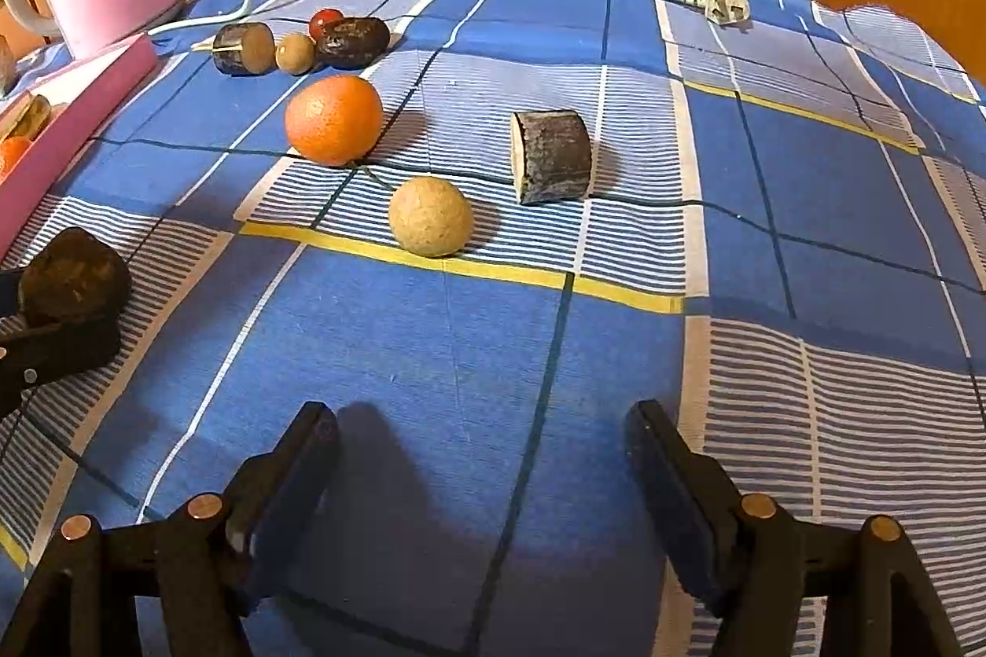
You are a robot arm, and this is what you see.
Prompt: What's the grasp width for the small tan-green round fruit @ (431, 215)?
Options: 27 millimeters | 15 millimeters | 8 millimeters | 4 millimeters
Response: 27 millimeters

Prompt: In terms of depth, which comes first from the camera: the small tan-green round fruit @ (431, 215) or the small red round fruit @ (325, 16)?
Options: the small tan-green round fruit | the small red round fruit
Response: the small tan-green round fruit

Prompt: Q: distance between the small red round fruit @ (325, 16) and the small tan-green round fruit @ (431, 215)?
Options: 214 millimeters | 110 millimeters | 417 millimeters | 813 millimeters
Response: 214 millimeters

